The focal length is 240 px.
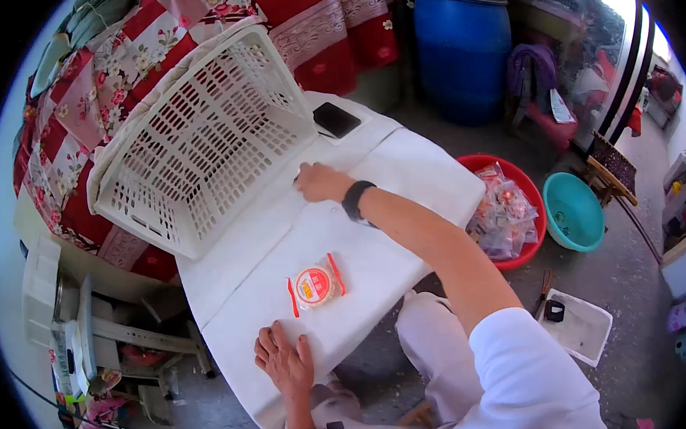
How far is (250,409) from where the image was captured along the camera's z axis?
1.138 feet

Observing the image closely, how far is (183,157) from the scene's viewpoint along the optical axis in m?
0.621

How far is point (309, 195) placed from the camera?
438 mm

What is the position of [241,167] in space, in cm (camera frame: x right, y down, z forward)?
(-29.0, -13.8, 64.0)

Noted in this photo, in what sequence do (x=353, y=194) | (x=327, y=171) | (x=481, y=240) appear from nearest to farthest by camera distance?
1. (x=353, y=194)
2. (x=327, y=171)
3. (x=481, y=240)

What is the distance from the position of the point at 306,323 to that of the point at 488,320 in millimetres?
319

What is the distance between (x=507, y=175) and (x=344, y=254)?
0.768 metres

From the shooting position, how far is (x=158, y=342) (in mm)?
708

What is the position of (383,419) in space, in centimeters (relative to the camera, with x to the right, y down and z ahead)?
(13.8, 71.8, 61.3)

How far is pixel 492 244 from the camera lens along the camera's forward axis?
2.305ft

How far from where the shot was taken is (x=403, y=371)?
68.9cm

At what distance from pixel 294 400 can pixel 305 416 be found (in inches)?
1.35

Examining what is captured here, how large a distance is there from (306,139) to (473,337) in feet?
1.857

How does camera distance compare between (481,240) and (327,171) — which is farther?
(481,240)

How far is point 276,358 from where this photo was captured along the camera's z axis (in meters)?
0.360

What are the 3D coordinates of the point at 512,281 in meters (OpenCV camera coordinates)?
(0.652, 0.246, 0.734)

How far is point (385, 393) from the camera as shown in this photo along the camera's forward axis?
2.189 ft

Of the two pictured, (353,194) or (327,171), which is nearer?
(353,194)

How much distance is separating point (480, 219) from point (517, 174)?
0.866 feet

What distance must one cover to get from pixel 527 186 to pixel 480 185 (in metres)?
0.533

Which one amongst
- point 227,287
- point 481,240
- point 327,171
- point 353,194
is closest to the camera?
point 353,194

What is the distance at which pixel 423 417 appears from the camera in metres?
0.570
